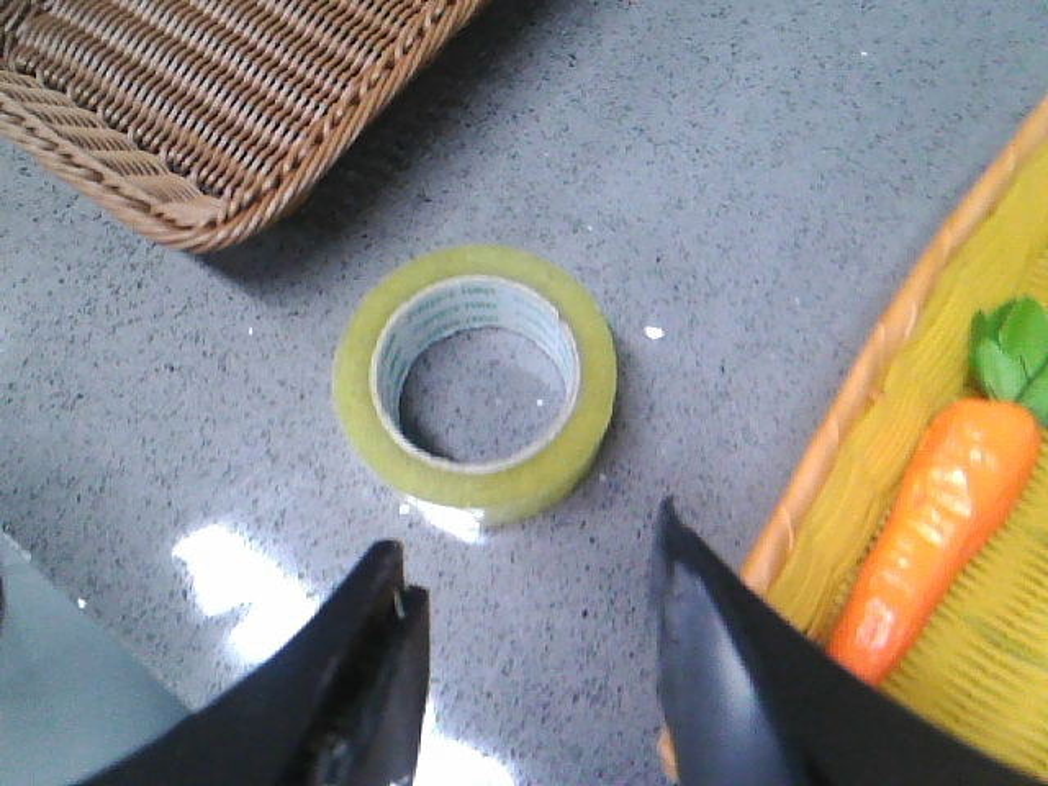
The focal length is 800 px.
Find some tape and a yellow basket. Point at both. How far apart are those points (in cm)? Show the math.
Tape: pixel (467, 287), depth ≈ 33.1 cm
Yellow basket: pixel (973, 675), depth ≈ 31.1 cm
Gap in the image plane ≈ 24.6 cm
Depth gap = 33.1 − 31.1 = 2.0 cm
Distance = √(gap in the image plane² + depth gap²) = √(24.6² + 2.0²) = 24.7 cm
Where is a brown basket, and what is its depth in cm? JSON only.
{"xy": [194, 115], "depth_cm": 39.4}
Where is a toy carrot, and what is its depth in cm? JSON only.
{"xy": [966, 475], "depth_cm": 30.2}
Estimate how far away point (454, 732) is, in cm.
31.5
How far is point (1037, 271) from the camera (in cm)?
35.8
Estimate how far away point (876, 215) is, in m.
0.387
